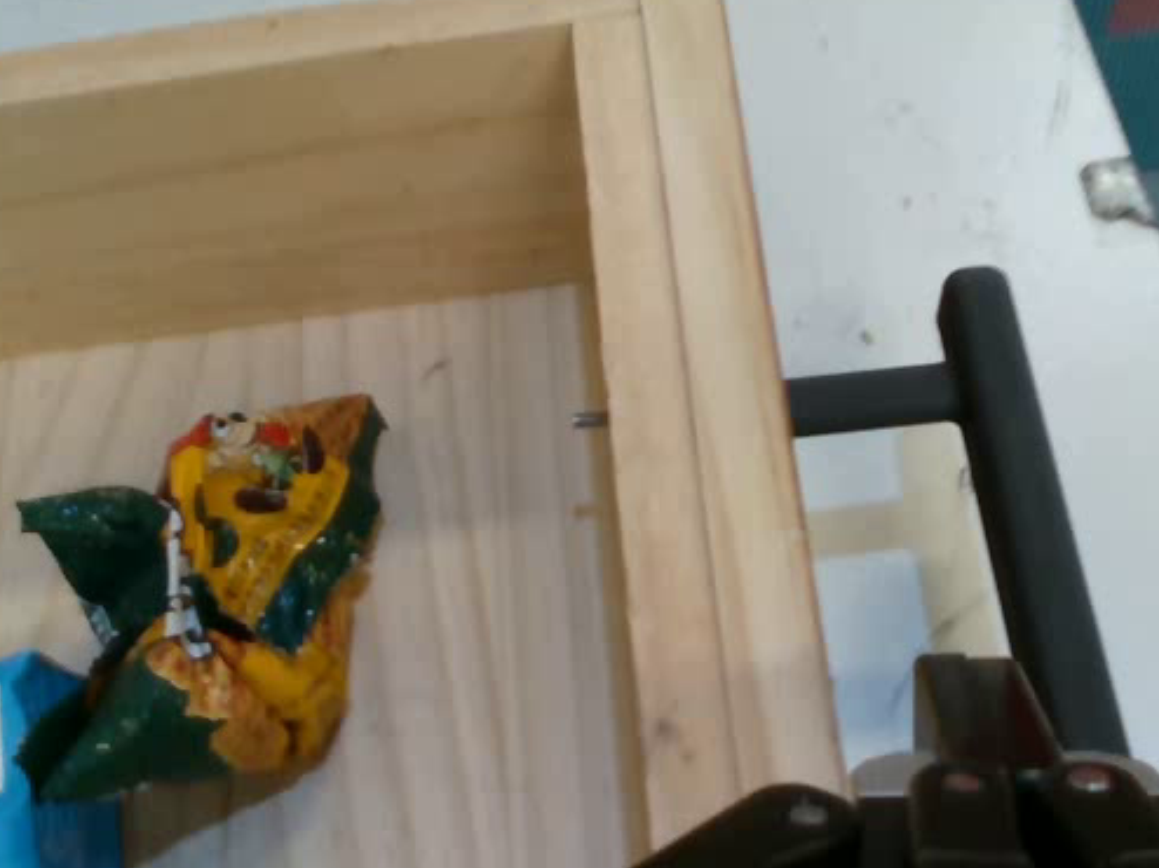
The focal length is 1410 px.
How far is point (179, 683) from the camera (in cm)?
26.6
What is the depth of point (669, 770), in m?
0.21
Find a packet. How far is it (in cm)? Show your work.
Location: (212, 590)
Endpoints: (201, 420), (204, 779)
Size in pixels = sqrt((204 - 201)^2 + (779 - 420)^2) = 359 px
Actual size ≈ 7.4 cm
Distance = focal length * actual size / size in pixels = 1410 * 7.4 / 359 = 29.1 cm
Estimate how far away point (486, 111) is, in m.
0.30
